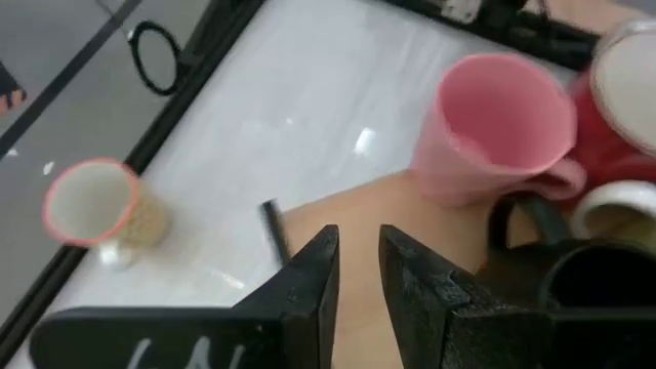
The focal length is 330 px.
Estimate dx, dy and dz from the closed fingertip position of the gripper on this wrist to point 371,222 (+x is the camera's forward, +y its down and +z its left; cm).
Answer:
(17.7, 1.1, -2.5)

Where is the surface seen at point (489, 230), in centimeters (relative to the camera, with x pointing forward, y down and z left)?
(26.7, 3.5, -12.9)

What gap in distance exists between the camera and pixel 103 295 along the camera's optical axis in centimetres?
39.3

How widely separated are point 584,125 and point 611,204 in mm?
52

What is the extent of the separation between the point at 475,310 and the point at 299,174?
1.331ft

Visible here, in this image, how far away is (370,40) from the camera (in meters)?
0.536

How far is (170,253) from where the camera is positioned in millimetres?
413

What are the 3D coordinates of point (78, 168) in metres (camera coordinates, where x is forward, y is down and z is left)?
(0.334, -0.019, 0.256)

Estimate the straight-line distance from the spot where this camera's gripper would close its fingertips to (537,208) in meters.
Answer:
0.147

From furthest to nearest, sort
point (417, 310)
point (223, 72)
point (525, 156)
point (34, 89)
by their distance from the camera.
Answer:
1. point (34, 89)
2. point (223, 72)
3. point (525, 156)
4. point (417, 310)

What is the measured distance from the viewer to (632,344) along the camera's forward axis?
35mm

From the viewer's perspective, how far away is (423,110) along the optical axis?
49.6 centimetres

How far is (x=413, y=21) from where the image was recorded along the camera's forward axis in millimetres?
553

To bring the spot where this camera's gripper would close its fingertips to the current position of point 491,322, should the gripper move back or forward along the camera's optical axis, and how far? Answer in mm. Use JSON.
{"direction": "back", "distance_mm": 64}

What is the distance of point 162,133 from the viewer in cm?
45.6

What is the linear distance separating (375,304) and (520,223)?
0.457 feet

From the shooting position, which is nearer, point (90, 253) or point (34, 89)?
point (90, 253)

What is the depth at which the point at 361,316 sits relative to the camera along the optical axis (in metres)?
0.259

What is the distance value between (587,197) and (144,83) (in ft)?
5.545

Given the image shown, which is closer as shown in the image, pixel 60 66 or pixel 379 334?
pixel 379 334

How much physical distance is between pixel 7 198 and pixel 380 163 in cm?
157.1

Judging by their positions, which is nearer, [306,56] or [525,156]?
[525,156]

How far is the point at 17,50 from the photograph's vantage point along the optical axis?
152.6cm

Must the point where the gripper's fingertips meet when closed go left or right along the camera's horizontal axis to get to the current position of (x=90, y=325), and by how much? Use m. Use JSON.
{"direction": "left", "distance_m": 0.035}

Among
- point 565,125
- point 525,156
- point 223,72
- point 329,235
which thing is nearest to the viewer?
point 329,235

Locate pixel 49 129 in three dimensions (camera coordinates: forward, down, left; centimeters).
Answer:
(139.4, -24.6, 119.5)

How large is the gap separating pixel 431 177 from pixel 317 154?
230mm
